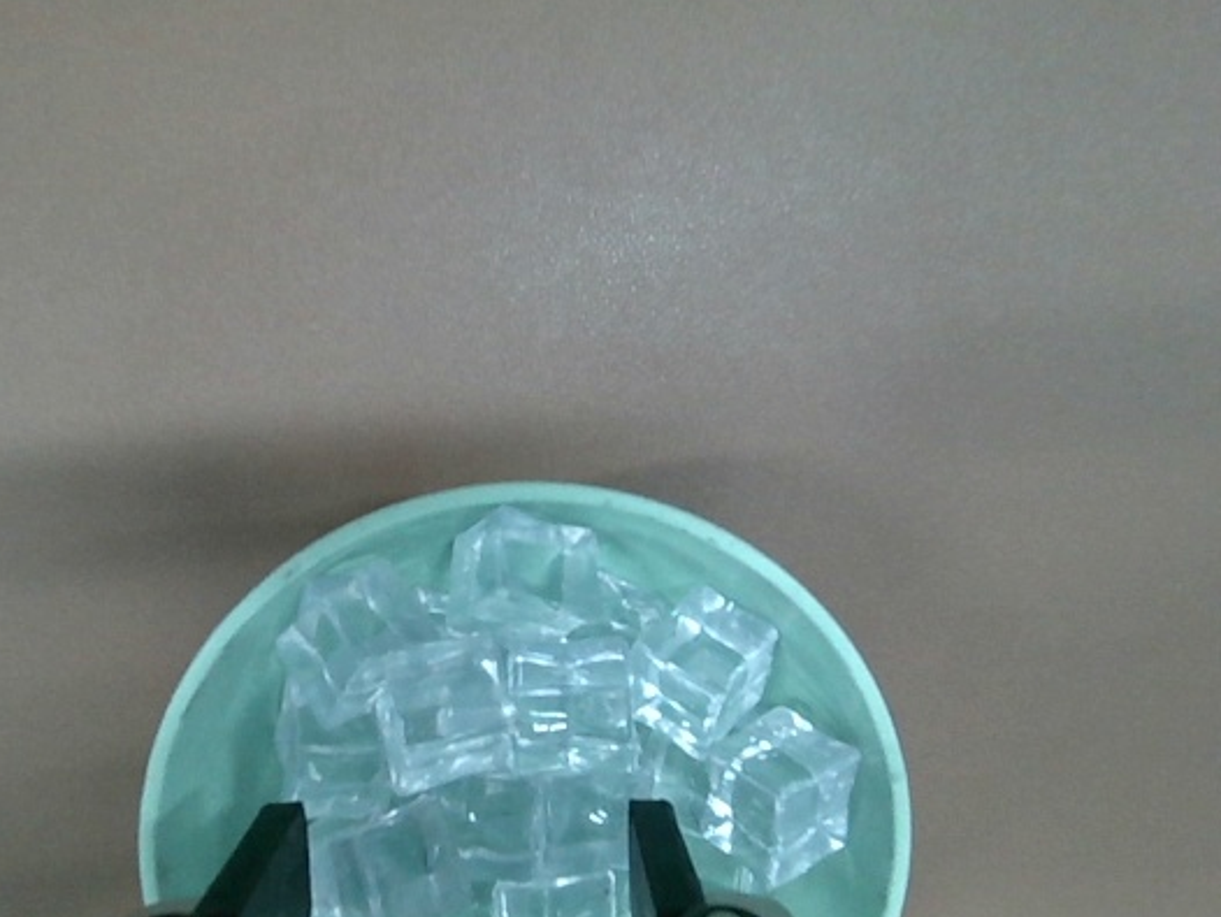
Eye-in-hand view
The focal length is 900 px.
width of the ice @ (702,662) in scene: 25 millimeters
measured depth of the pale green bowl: 164 millimeters
